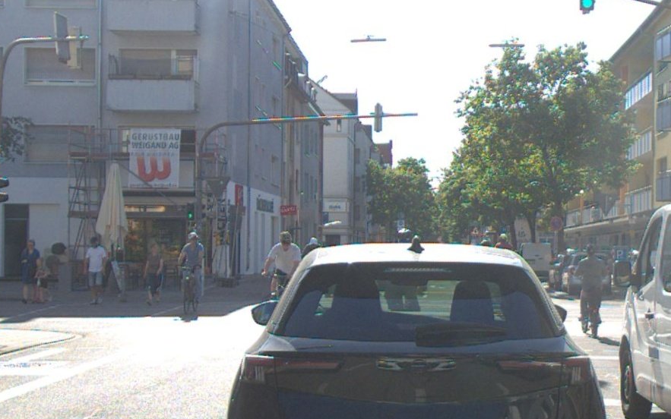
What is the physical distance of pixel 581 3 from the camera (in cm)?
2183

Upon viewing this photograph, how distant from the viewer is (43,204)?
47899 mm

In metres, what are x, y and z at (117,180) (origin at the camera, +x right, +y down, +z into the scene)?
(-7.44, -0.95, 43.13)

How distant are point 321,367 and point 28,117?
44.3 meters

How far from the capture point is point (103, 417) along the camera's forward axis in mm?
11473

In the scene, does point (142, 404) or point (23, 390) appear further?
point (23, 390)

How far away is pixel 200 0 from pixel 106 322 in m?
23.1

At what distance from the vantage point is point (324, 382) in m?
5.24

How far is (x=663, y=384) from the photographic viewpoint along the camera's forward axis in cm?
975

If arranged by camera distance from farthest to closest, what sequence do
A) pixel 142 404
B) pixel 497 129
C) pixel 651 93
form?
1. pixel 651 93
2. pixel 497 129
3. pixel 142 404

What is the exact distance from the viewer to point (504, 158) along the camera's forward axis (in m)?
58.2

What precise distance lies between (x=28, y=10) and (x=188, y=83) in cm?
699

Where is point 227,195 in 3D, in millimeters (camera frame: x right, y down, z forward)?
(-4068, -507, 47231)

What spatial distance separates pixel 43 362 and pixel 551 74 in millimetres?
41805

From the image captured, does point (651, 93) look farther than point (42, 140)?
Yes

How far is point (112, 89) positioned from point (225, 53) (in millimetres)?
4375

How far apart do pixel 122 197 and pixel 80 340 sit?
22.0 metres

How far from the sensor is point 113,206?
141 ft

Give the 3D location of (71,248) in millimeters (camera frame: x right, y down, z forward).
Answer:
(-9906, 1435, 47514)

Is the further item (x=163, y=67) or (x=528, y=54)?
(x=528, y=54)

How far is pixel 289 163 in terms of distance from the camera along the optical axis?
67338 millimetres

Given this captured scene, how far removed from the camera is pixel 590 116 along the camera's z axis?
170 feet

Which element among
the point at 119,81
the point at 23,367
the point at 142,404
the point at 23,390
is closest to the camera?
the point at 142,404
